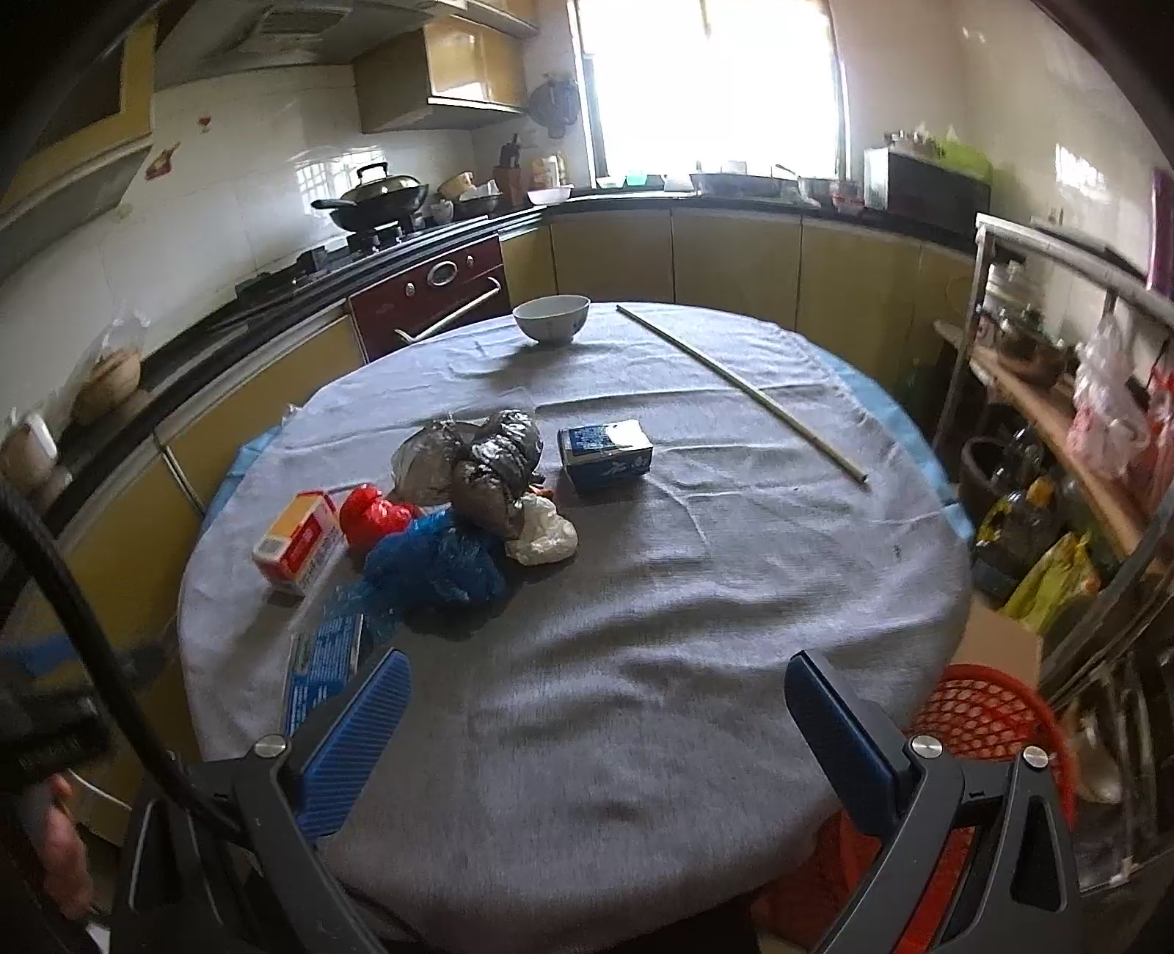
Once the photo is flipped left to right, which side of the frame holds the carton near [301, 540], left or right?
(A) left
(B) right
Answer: (B)
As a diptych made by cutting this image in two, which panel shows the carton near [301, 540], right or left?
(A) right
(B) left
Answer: (B)
